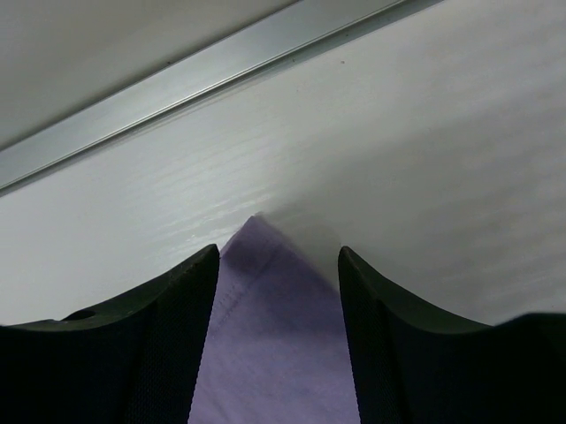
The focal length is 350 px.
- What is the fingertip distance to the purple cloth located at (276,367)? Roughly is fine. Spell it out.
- Fifty-five millimetres.
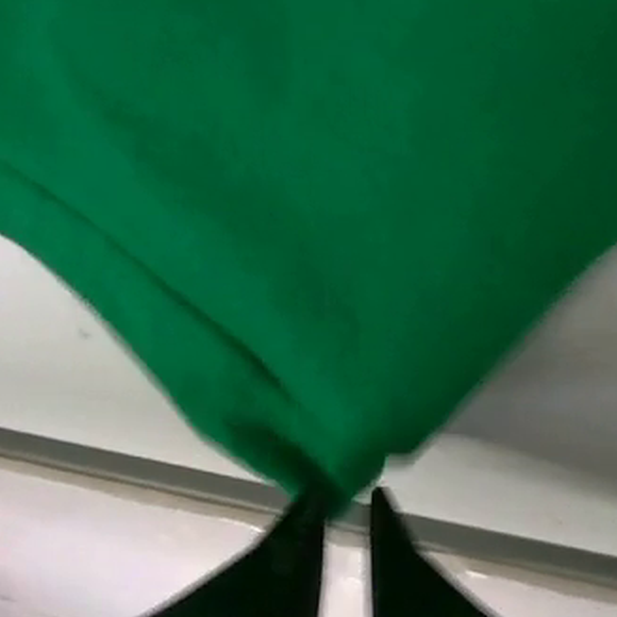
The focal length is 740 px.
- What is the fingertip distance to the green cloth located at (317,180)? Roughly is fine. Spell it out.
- Sixty-two millimetres.
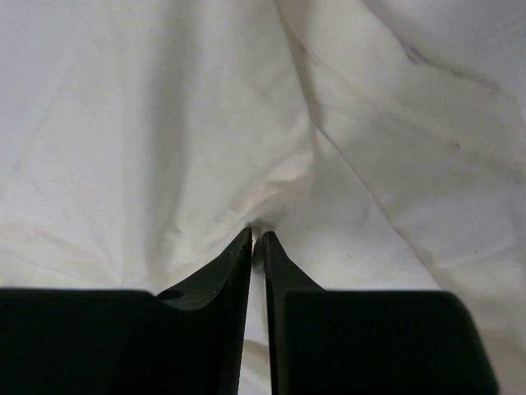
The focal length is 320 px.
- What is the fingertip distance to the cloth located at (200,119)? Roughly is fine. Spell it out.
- Sixty-two millimetres.
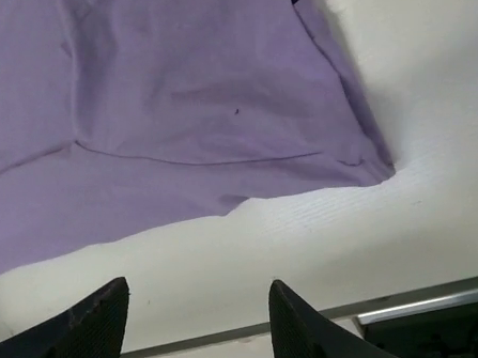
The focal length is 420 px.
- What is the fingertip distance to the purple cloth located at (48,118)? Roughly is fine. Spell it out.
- Two hundred sixty millimetres.
